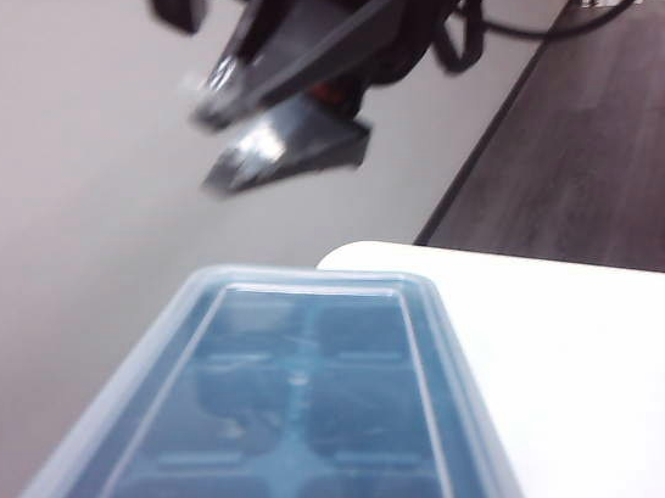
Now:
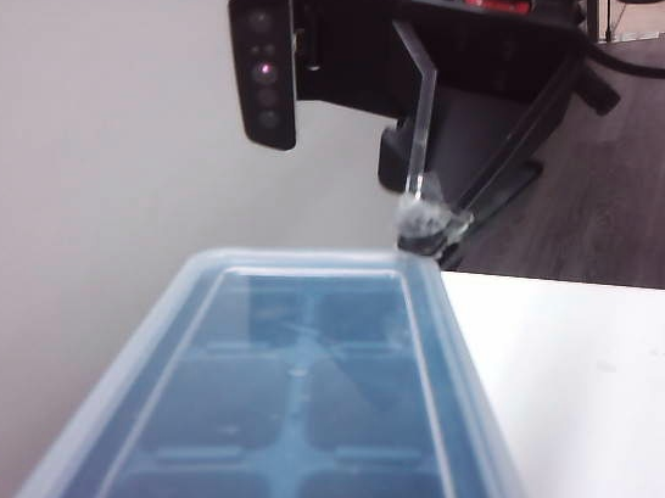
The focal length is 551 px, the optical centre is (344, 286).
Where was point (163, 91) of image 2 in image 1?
[122, 50]
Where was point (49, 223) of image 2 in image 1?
[0, 189]
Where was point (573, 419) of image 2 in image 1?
[524, 397]
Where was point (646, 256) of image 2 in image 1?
[617, 227]
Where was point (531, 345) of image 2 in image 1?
[489, 322]
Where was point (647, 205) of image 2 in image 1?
[621, 175]
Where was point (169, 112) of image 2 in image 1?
[129, 72]
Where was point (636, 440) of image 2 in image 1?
[584, 418]
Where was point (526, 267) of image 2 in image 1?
[500, 236]
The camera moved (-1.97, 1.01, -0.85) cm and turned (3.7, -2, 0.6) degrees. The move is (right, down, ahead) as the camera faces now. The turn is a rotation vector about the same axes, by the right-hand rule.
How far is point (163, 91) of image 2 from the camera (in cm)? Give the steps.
Same point in image 1: (122, 50)
Lens distortion: small
Corrected for the turn = (122, 50) rotated by (-3.7, 2, -0.6) degrees = (147, 96)
Disparity in x = 147 - 163 = -16 px
Pixels from centre = 147 - 344 = -197 px
Depth = (focal length * move right - pixels from centre * move ahead) / disparity = (551 * (-1.97) - (-197) * (-0.85)) / (-16) = (-1085.47 - 167.45) / (-16) = -1252.92 / (-16) = 78.3 cm
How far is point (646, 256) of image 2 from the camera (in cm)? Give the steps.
Same point in image 1: (617, 227)
Lens distortion: small
Corrected for the turn = (617, 227) rotated by (-3.7, 2, -0.6) degrees = (639, 259)
Disparity in x = 639 - 646 = -7 px, too small to triangulate
Estimated depth: about 155.3 cm
